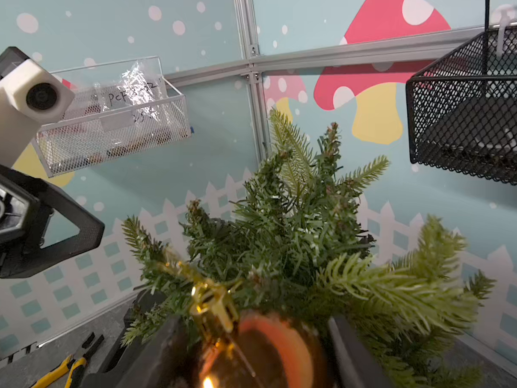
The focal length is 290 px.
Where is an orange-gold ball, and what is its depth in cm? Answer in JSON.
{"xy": [261, 387], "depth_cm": 6.5}
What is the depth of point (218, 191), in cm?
80.9
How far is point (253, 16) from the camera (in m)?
0.716
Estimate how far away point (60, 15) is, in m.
0.540
